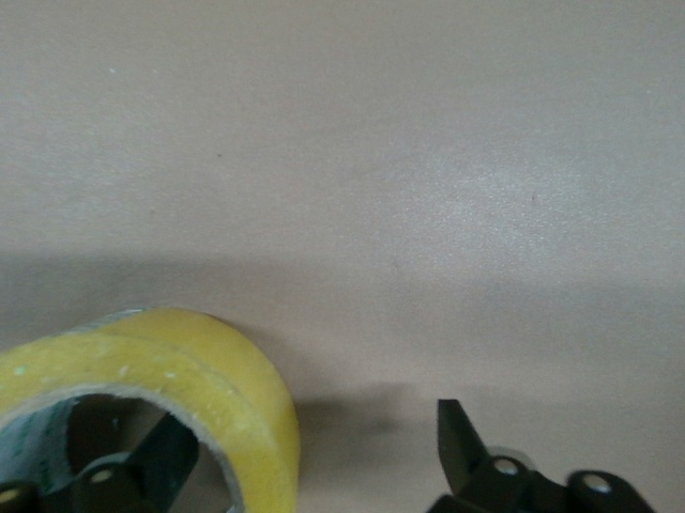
Query: Give a pixel on the tape, and its distance along the optical axis in cm.
Result: x=160, y=353, 11.6 centimeters
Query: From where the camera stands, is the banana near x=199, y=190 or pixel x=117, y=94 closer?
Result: not in frame
Query: how about pixel x=155, y=319, is it farther than 11 centimeters from the camera
(yes/no)
Result: yes
Query: What distance separates pixel x=80, y=345 from the camera? I need it in cm.
Result: 11.1
